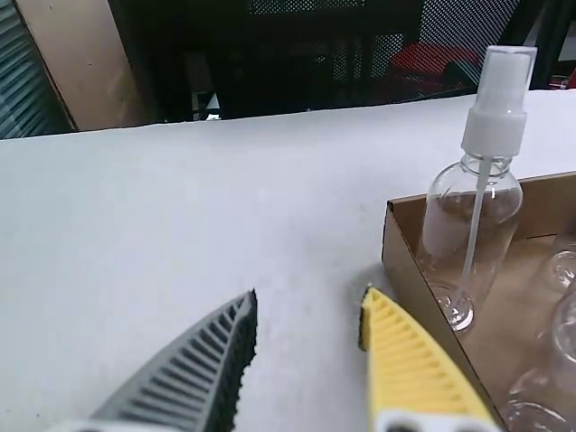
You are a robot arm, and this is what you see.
Input: Which would the camera see as farther away: pixel (x=401, y=212) or the capped bottle at (x=473, y=217)?
Output: pixel (x=401, y=212)
Input: Which would the camera see as farther away: pixel (x=2, y=388) or pixel (x=412, y=174)?
Output: pixel (x=412, y=174)
Input: Which would the camera see as farther away: pixel (x=35, y=24) or pixel (x=44, y=260)?
Output: pixel (x=35, y=24)
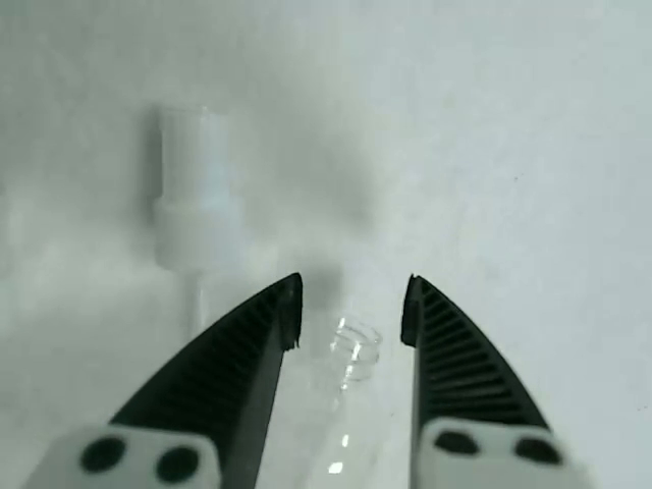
Input: Which would the camera see as farther away: pixel (x=76, y=173) or pixel (x=555, y=97)?
Output: pixel (x=555, y=97)
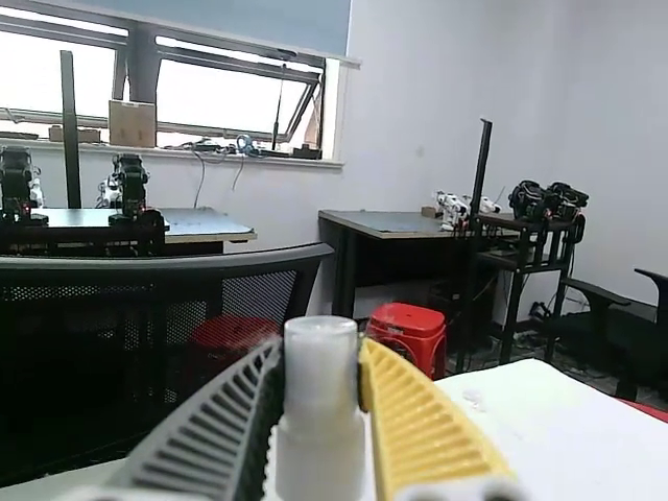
Input: Which would the camera see as farther away: the spray-topped bottle at (x=320, y=397) or pixel (x=88, y=142)?
Output: pixel (x=88, y=142)
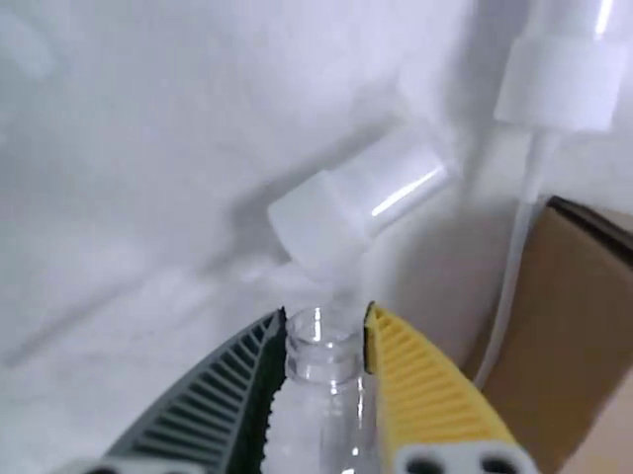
Input: Which would the camera see as farther away: the cardboard box at (x=585, y=307) or the white table at (x=130, y=148)?
Output: white table
